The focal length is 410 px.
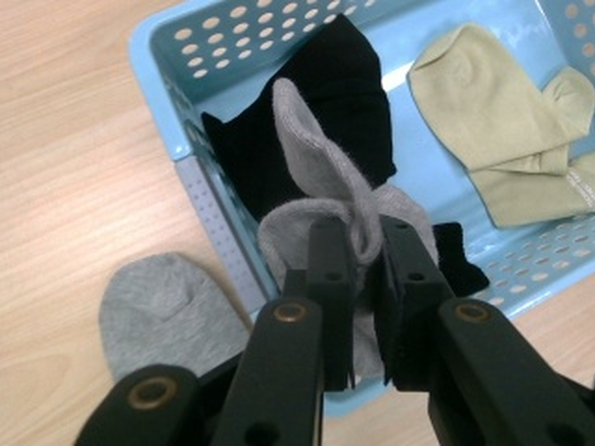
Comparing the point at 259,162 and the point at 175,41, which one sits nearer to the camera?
the point at 175,41

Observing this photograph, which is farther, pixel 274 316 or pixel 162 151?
pixel 162 151

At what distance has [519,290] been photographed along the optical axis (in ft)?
0.718

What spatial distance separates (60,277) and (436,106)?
0.276 m

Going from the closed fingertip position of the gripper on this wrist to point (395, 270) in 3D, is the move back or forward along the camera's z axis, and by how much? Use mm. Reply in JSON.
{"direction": "back", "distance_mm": 29}

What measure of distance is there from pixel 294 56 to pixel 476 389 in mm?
248

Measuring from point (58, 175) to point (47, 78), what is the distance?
62mm

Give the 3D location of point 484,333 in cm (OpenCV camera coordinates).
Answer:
(3.0, 1.8, 6.3)

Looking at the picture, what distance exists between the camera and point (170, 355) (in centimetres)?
26.4

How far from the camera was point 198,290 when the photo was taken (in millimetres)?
262

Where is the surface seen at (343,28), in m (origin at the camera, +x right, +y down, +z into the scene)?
(0.030, -0.127, 0.261)

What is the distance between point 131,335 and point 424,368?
8.79 inches

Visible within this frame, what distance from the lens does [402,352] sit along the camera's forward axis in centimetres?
7.9

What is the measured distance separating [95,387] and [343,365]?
0.245 metres

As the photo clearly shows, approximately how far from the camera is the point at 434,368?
76 mm

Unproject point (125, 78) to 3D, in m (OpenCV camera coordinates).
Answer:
(-0.111, -0.094, 0.267)

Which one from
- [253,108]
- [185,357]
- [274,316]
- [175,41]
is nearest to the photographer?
[274,316]

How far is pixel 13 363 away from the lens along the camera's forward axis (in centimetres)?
26.2

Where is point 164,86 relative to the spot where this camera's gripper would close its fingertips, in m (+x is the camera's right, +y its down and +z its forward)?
(-0.078, -0.071, 0.079)

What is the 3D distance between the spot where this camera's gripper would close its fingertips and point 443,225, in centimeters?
18.5

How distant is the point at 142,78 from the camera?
189 mm

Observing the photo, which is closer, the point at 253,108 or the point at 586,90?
the point at 253,108

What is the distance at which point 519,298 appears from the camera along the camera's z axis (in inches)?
8.15

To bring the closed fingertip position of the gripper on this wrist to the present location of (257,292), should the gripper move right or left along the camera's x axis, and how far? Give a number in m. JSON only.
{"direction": "left", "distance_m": 0.035}

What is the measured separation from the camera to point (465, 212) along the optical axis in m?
0.286

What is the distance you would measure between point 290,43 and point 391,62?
7.3 centimetres

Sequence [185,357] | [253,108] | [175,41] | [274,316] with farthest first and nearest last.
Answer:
[185,357], [253,108], [175,41], [274,316]
